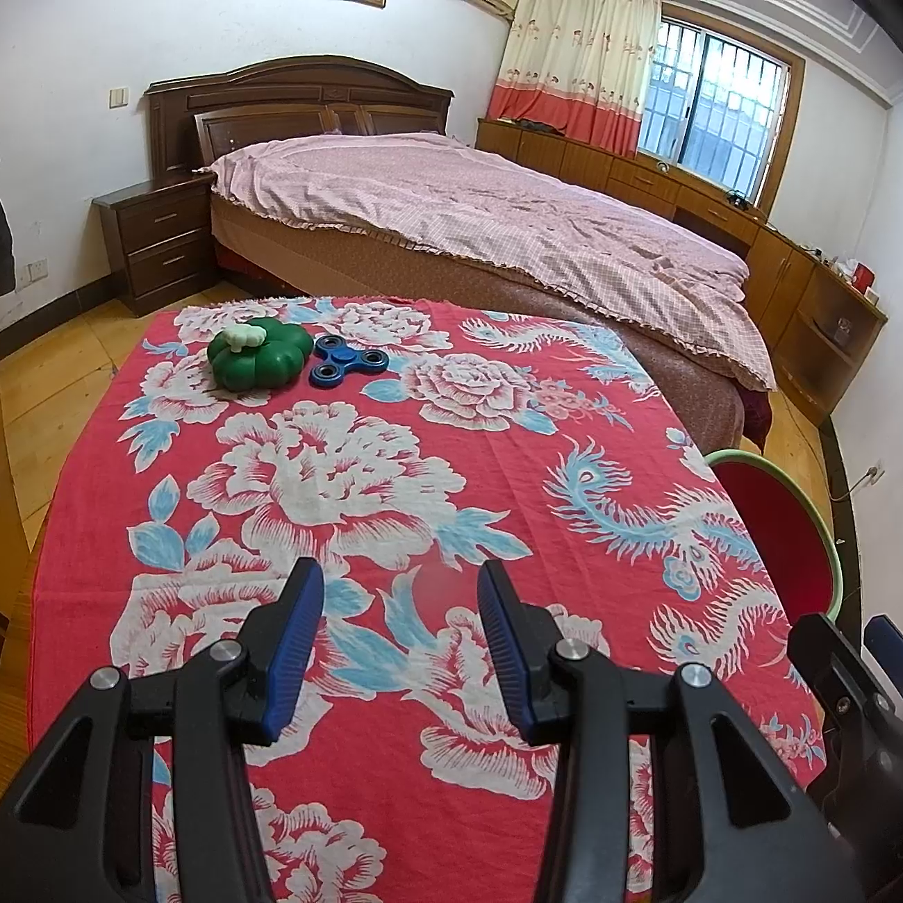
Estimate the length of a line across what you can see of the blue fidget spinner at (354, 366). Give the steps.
Physical span ≈ 5.6 cm
Edges: (320, 360), (382, 371)
Span in the image = √((382 − 320)² + (371 − 360)²) = 63 px
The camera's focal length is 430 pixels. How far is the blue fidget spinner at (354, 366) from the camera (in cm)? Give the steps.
Distance from the camera = focal length × physical span ÷ span in the image = 430 × 5.6 ÷ 63 = 38.2 cm
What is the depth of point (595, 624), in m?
0.225
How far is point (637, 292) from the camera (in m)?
0.751
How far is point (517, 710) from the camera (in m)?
0.072
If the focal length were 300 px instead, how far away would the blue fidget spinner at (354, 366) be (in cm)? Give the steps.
Distance from the camera = focal length × physical span ÷ span in the image = 300 × 5.6 ÷ 63 = 26.7 cm
